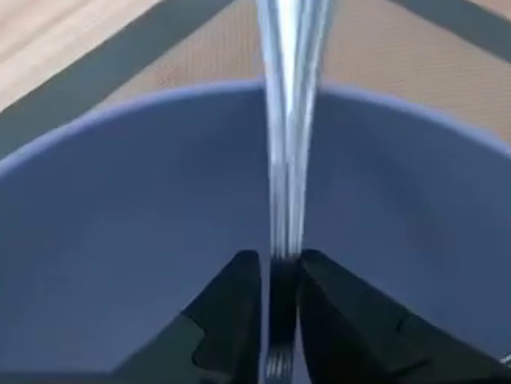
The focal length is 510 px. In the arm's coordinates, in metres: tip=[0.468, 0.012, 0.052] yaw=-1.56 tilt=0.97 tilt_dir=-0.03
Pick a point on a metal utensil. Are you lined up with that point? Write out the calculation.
Metal utensil: at (281, 89)
Going straight down, the gripper lands at: (283, 277)
Gap right in the picture ~ -0.002 m
Gap up in the picture ~ 0.029 m
Picture right, in the arm's axes = (cos(yaw), sin(yaw)) = (cos(-1.56), sin(-1.56)) = (0.011, -1.000)
Picture up, in the arm's axes = (-sin(yaw), cos(yaw)) = (1.000, 0.011)
Move = gap right * picture right + gap up * picture up = -0.002 * (0.011, -1.000) + 0.029 * (1.000, 0.011) = (0.029, 0.002) m
Goal = tip + move = (0.468, 0.012) + (0.029, 0.002) = (0.497, 0.014) m
Distance to move = sqrt(0.029**2 + 0.002**2) = 0.029 m
Lined up (within 0.02 m)? 0.029 >= 0.02, so no
